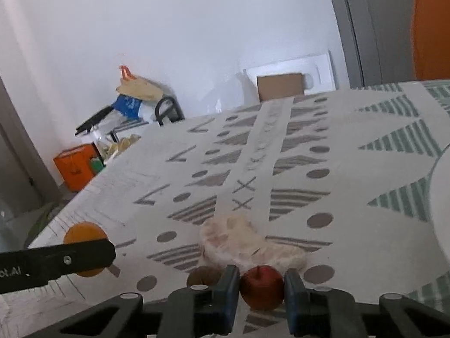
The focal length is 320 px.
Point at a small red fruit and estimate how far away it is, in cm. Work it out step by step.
Position in the image: (261, 285)
Edges: (261, 265), (261, 312)
Size in pixels = 312 - 265 = 47 px
Actual size ≈ 1.8 cm
Distance = focal length × actual size / size in pixels = 320 × 1.8 / 47 = 12.3 cm
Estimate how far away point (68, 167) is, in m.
2.182
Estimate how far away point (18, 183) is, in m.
2.201
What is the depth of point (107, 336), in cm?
6.4
